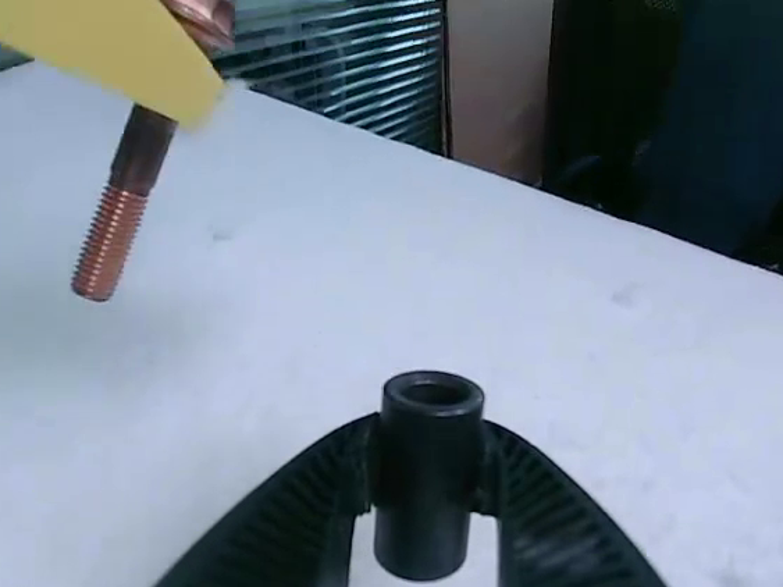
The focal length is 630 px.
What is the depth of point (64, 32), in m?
0.10
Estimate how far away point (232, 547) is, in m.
0.09
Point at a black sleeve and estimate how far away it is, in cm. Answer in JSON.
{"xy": [431, 487], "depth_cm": 11.7}
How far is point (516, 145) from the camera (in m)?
1.12
